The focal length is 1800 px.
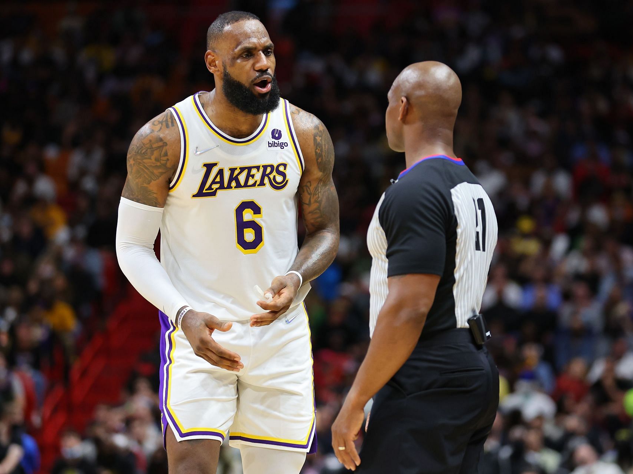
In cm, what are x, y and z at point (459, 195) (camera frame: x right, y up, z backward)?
(59, 17, -743)

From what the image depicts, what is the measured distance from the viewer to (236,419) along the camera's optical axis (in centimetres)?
906

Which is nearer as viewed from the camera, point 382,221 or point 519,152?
point 382,221

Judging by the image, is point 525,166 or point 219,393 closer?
point 219,393

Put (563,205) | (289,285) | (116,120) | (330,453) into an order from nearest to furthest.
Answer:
(289,285)
(330,453)
(563,205)
(116,120)

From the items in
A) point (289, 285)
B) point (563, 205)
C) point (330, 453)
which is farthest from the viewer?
point (563, 205)

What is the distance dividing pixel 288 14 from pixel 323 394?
1763cm

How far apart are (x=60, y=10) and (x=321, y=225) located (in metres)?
33.7

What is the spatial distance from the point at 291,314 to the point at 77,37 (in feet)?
102

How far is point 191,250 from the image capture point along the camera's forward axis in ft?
29.3

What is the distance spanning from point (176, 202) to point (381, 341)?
2185mm

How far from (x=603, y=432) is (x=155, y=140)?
1494 cm

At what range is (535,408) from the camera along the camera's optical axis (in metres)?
22.1

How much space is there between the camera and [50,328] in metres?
26.9

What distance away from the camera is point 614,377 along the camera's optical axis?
2371cm

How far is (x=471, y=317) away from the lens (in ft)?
24.7

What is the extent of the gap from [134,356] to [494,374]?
22.9 meters

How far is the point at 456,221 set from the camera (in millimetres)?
7395

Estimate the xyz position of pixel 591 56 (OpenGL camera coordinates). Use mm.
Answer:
(5683, 3740, -37126)

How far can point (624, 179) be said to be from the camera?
31.1m

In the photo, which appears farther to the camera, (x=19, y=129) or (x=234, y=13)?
(x=19, y=129)

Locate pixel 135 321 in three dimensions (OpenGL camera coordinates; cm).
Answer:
(-311, -145, -3096)

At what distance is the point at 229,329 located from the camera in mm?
8284
